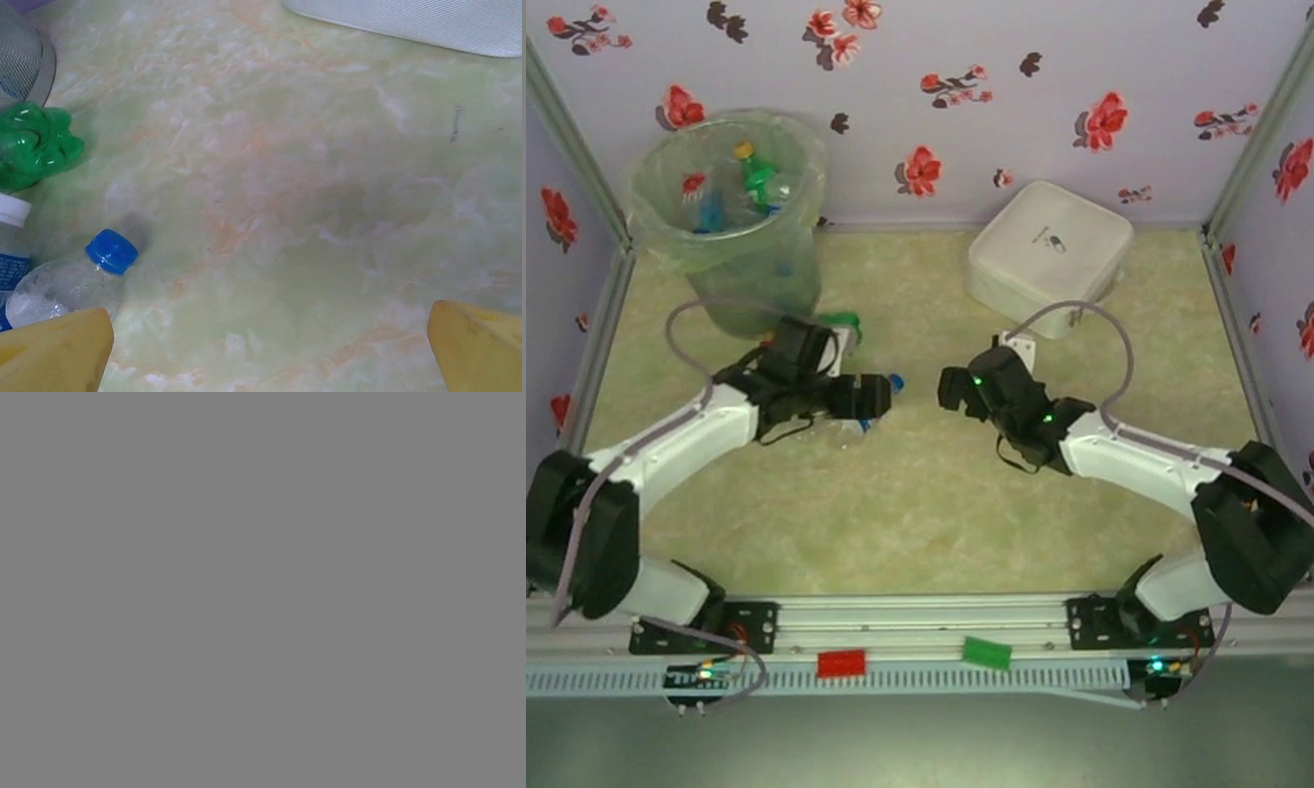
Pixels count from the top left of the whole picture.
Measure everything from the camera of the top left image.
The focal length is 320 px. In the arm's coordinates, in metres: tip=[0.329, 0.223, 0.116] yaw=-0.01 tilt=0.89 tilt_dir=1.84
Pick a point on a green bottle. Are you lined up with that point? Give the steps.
Green bottle: pixel (33, 147)
Spot straight below the gripper: (328, 326)
Gap right in the picture ≈ -0.206 m
Gap up in the picture ≈ 0.133 m
Picture right, in the arm's axes = (cos(yaw), sin(yaw)) = (cos(-0.01), sin(-0.01)) = (1.000, -0.010)
Picture up, in the arm's axes = (-sin(yaw), cos(yaw)) = (0.010, 1.000)
Move = gap right × picture right + gap up × picture up = -0.206 × (1.000, -0.010) + 0.133 × (0.010, 1.000) = (-0.205, 0.135) m
Goal = tip + move = (0.329, 0.223) + (-0.205, 0.135) = (0.124, 0.358) m
Length of the move = √((-0.205)² + 0.135²) = 0.245 m
Lined up (within 0.02 m)? 0.245 ≥ 0.02, so no
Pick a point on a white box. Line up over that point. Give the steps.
White box: pixel (416, 20)
Spot straight below the gripper: (328, 326)
Gap right in the picture ≈ 0.082 m
Gap up in the picture ≈ 0.186 m
Picture right, in the arm's axes = (cos(yaw), sin(yaw)) = (cos(-0.01), sin(-0.01)) = (1.000, -0.010)
Picture up, in the arm's axes = (-sin(yaw), cos(yaw)) = (0.010, 1.000)
Move = gap right × picture right + gap up × picture up = 0.082 × (1.000, -0.010) + 0.186 × (0.010, 1.000) = (0.084, 0.185) m
Goal = tip + move = (0.329, 0.223) + (0.084, 0.185) = (0.413, 0.408) m
Length of the move = √(0.084² + 0.185²) = 0.203 m
Already lined up (within 0.02 m)? 0.203 ≥ 0.02, so no
